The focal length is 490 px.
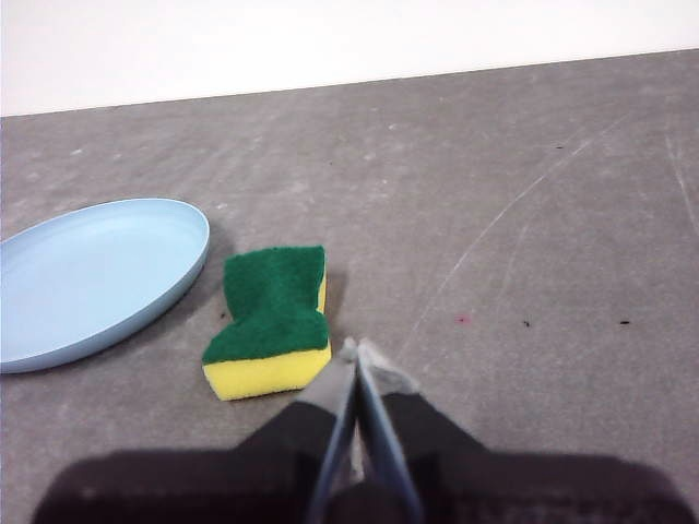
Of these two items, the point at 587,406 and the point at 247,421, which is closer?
the point at 587,406

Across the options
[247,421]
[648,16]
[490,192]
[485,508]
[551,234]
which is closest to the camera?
[485,508]

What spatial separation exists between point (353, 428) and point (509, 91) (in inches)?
23.45

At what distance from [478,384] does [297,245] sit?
0.194m

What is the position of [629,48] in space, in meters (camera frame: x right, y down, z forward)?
(0.367, -0.287, 0.668)

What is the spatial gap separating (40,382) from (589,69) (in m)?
0.686

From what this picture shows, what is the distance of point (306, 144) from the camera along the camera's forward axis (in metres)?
0.572

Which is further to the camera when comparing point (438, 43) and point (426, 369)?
point (438, 43)

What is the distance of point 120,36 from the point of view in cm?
76.3

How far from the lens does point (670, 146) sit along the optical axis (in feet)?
1.451

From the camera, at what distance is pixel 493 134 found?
1.702ft

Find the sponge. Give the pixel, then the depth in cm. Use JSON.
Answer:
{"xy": [270, 319], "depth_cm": 27.2}

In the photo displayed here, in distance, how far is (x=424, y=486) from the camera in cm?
6.5

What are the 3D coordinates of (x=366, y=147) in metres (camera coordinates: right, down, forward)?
(0.009, -0.124, 0.539)

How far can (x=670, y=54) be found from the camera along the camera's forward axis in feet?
2.149

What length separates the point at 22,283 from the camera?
39.3cm

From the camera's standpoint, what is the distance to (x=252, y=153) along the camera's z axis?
573 mm

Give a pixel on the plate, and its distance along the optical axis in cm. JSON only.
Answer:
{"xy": [93, 276], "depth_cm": 39.0}

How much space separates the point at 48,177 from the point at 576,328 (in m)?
0.607
